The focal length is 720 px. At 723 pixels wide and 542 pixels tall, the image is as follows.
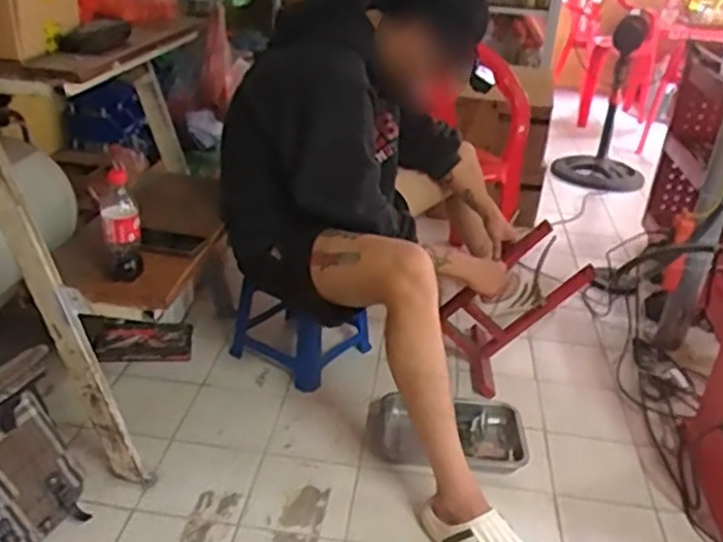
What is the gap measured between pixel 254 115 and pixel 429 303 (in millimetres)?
503

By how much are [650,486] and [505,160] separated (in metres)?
0.90

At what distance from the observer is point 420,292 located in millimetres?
1205

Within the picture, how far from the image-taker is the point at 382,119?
4.980 feet

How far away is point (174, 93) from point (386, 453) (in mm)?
1382

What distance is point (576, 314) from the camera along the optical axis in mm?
2017

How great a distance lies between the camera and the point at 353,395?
1621 mm

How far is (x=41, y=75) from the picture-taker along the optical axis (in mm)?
964

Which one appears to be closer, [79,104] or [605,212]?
[79,104]

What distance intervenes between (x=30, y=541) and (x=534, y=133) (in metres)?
1.77

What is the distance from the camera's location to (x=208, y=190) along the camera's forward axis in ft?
5.03

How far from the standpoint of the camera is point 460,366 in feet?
5.67

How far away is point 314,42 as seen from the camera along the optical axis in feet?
4.15

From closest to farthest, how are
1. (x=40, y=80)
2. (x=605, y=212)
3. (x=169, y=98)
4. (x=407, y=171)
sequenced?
(x=40, y=80), (x=407, y=171), (x=169, y=98), (x=605, y=212)

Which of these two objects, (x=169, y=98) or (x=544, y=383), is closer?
(x=544, y=383)

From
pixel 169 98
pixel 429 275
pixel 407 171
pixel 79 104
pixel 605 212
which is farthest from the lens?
pixel 605 212

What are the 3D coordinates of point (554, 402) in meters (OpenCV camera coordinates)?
(0.443, 0.302, 1.655)

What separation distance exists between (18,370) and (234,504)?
465 millimetres

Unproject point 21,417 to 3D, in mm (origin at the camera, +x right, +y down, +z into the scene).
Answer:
(-553, 239, 1173)

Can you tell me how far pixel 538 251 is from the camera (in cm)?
201.3

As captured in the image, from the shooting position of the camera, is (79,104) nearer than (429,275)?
No

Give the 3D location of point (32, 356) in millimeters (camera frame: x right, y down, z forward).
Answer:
(-498, 129, 1093)

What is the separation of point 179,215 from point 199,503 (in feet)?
1.82
